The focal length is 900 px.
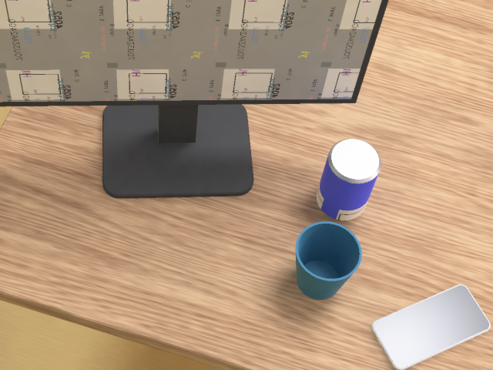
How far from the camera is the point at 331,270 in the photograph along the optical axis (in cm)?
125.3

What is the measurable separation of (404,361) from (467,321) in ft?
0.36

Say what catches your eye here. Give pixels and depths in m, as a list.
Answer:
- cup [326,259]: 1.254 m
- can [348,179]: 1.211 m

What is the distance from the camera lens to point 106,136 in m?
1.33

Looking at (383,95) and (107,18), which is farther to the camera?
(383,95)

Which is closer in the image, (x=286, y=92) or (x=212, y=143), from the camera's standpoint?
(x=286, y=92)

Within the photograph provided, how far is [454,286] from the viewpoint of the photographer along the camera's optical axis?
125.4 centimetres

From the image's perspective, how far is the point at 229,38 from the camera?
3.716 feet

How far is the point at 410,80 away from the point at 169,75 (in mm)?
457

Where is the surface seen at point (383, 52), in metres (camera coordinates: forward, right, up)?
(1.483, 0.226, 0.220)

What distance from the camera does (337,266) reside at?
1.25 meters

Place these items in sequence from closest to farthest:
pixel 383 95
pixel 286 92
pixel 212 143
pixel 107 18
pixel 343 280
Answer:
pixel 107 18 → pixel 343 280 → pixel 286 92 → pixel 212 143 → pixel 383 95

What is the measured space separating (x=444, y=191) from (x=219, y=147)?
1.128 feet

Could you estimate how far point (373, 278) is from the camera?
4.124 ft

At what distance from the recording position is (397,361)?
118.5 cm

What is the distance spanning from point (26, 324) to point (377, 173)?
3.743 feet

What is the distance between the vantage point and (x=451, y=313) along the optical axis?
1230mm

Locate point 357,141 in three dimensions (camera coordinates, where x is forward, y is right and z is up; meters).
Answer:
(1.244, 0.153, 0.060)
